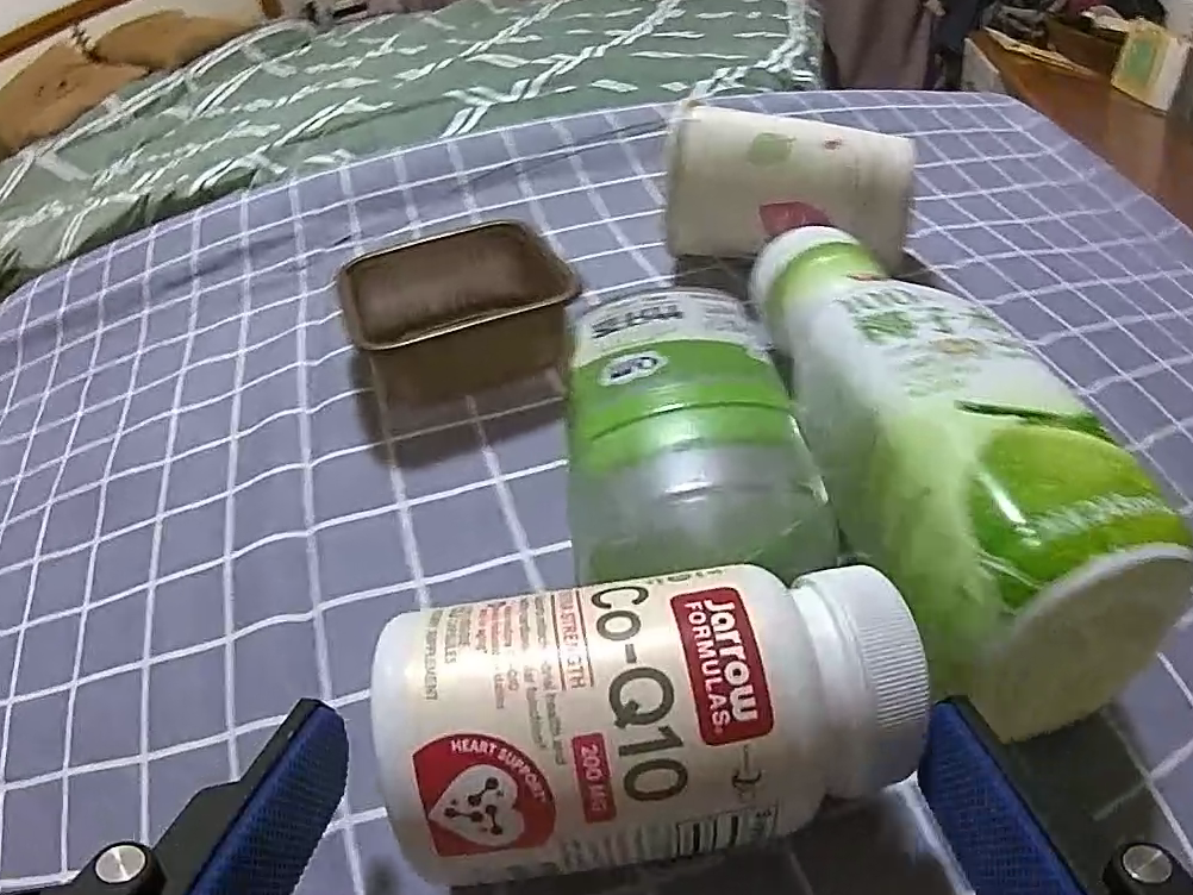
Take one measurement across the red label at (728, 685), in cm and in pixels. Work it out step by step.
Actual size ≈ 2.3 cm
Endpoints: (707, 589), (741, 741)
Size in pixels = √((741 - 707)² + (741 - 589)²) = 156 px
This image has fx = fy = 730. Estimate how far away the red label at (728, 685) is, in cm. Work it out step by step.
Depth = focal length · actual size / size in pixels = 730 · 2.3 / 156 = 10.8 cm
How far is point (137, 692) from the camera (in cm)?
15.1
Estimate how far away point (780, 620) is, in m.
0.10
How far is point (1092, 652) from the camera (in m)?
0.10
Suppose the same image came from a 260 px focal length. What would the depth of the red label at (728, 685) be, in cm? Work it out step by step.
Depth = focal length · actual size / size in pixels = 260 · 2.3 / 156 = 3.8 cm
